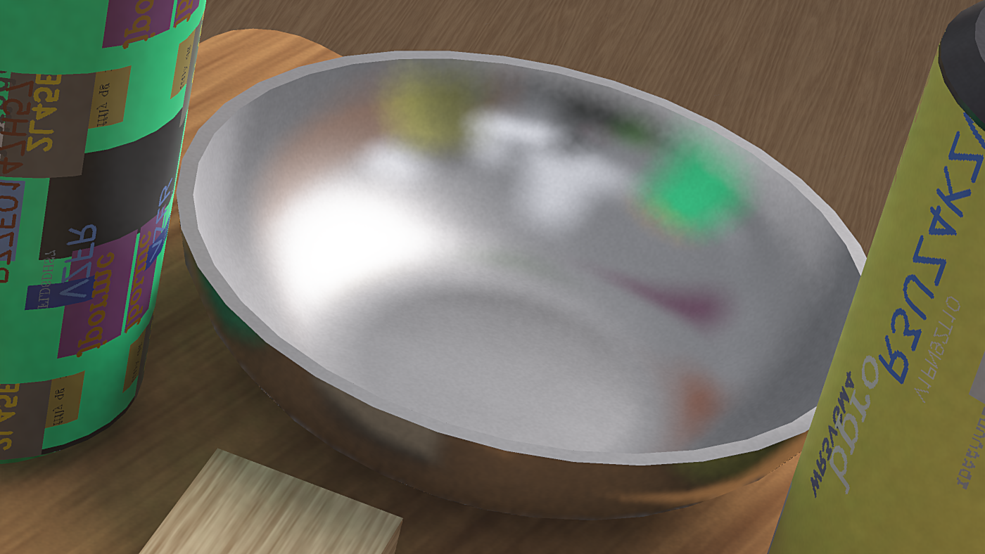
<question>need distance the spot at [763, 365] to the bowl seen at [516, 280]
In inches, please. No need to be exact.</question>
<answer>2 inches</answer>
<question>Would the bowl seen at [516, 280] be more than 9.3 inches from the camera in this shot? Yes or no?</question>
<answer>yes</answer>
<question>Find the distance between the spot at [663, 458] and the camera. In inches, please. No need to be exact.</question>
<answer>18 inches</answer>
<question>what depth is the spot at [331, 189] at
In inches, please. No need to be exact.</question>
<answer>21 inches</answer>
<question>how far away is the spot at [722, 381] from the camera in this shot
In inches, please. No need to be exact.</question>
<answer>21 inches</answer>
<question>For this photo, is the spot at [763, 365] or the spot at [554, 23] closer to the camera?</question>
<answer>the spot at [763, 365]</answer>
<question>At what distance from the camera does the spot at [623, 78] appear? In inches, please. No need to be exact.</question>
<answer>85 inches</answer>
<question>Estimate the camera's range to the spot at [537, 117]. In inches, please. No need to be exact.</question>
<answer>22 inches</answer>
